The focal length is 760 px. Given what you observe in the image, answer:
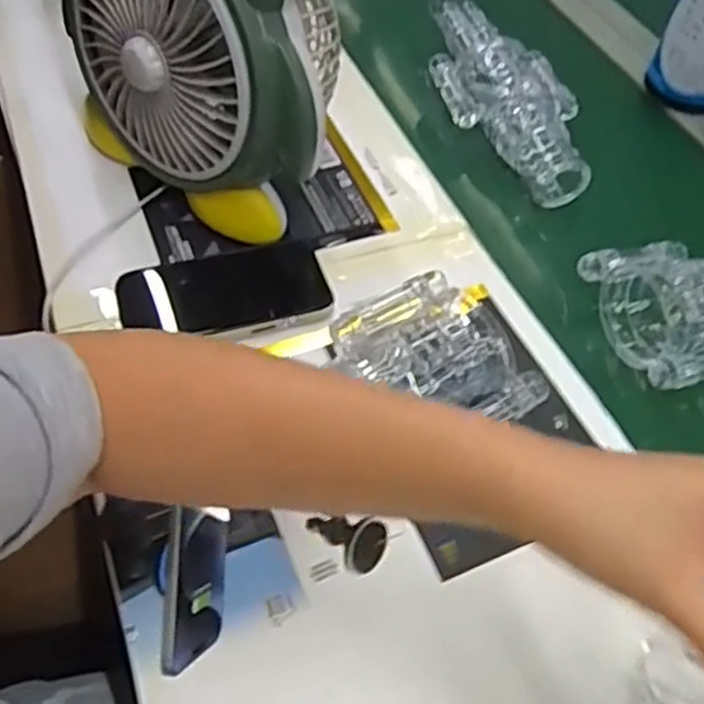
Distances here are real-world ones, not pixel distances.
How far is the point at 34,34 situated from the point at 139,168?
12.50 inches

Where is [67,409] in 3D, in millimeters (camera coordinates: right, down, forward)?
(-125, 24, 342)

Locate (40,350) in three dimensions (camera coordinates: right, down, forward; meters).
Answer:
(-0.145, -0.002, 0.357)

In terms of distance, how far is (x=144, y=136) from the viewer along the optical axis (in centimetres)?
60.5

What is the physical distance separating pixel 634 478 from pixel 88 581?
0.570 meters

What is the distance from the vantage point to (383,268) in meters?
0.614

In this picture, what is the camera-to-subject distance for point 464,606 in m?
0.453

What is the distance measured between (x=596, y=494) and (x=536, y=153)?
47.0cm

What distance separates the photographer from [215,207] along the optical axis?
600mm

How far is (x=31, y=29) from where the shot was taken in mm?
837

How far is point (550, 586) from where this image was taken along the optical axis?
0.453m

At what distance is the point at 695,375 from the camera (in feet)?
1.754

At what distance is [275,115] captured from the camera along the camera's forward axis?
0.542 meters

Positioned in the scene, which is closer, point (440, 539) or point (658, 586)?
point (658, 586)

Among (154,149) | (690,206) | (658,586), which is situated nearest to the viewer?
(658,586)

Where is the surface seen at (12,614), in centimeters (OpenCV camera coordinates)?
(-30.0, 22.9, 70.2)

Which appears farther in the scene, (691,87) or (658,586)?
(691,87)

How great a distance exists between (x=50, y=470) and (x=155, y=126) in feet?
1.101

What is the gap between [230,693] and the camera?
0.421 meters

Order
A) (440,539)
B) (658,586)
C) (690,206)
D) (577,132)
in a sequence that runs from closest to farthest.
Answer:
(658,586), (440,539), (690,206), (577,132)

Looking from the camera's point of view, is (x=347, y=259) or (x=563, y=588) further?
(x=347, y=259)

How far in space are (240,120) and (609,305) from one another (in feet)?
1.031

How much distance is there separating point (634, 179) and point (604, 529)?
0.699 m
